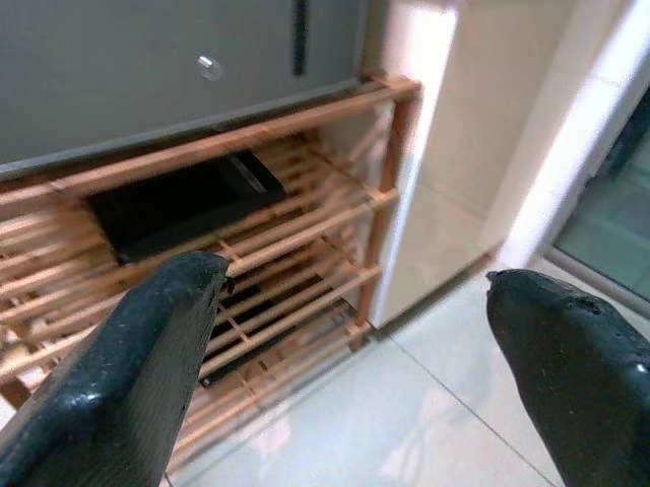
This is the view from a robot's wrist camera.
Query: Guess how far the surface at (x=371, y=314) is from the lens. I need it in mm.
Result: The camera is 921 millimetres from the surface at (x=371, y=314).
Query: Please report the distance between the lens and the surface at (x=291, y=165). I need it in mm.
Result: It's roughly 702 millimetres from the lens.
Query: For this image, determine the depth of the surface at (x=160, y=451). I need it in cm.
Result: It's roughly 7.1 centimetres from the lens.
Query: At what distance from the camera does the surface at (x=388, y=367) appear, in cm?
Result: 89.2 centimetres.
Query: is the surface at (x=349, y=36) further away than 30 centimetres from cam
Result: Yes
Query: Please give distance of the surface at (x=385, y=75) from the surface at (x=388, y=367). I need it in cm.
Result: About 60.5 centimetres.
